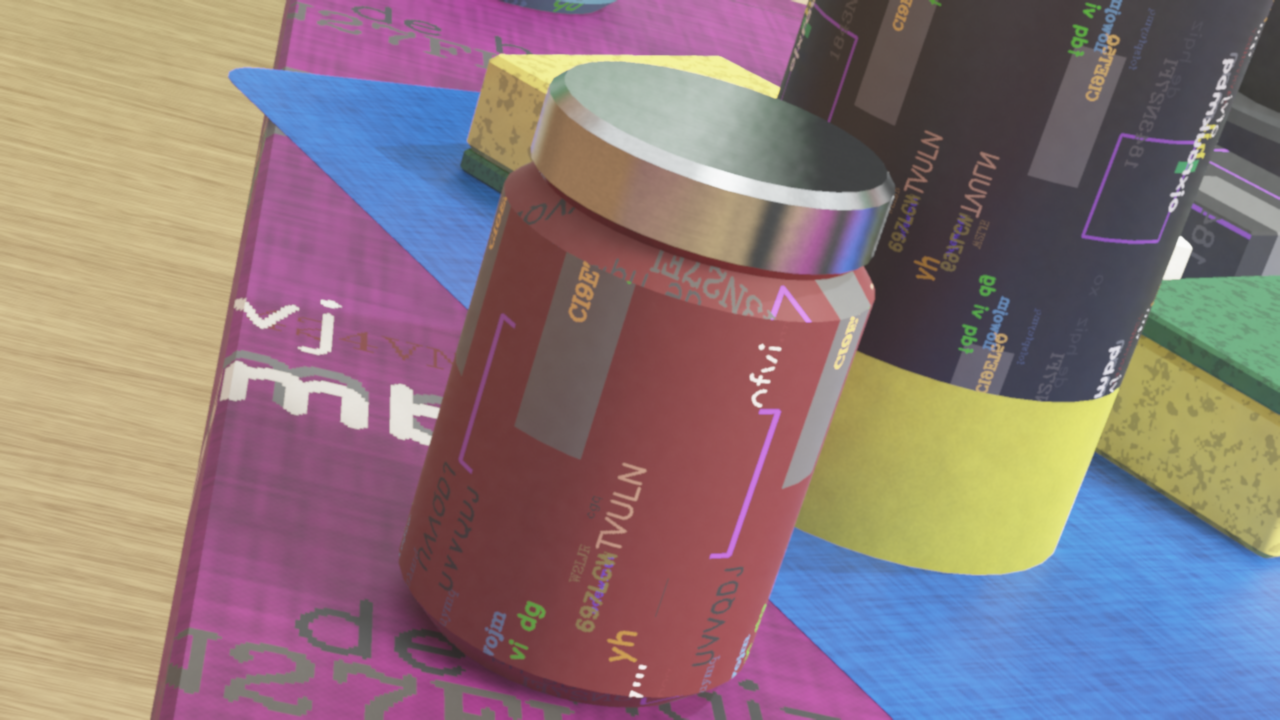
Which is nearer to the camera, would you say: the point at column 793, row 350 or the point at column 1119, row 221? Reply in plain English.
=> Of the two, the point at column 793, row 350 and the point at column 1119, row 221, the one nearest the camera is the point at column 793, row 350.
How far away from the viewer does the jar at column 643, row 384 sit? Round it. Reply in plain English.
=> The z-distance from the camera to the jar at column 643, row 384 is 0.38 metres.
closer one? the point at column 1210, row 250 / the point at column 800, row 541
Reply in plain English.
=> Of the point at column 1210, row 250 and the point at column 800, row 541, nearest the camera position is the point at column 800, row 541.
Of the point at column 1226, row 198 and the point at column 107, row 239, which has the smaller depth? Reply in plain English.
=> For the point at column 1226, row 198 versus the point at column 107, row 239, closer to the camera is the point at column 1226, row 198.
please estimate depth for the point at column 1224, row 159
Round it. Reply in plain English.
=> The distance from the camera to the point at column 1224, row 159 is 0.79 metres.
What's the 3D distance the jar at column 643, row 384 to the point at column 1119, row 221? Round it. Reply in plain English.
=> As the crow flies, the jar at column 643, row 384 to the point at column 1119, row 221 is 0.14 metres.
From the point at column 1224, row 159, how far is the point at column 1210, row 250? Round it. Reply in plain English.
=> The distance of the point at column 1224, row 159 from the point at column 1210, row 250 is about 0.08 metres.
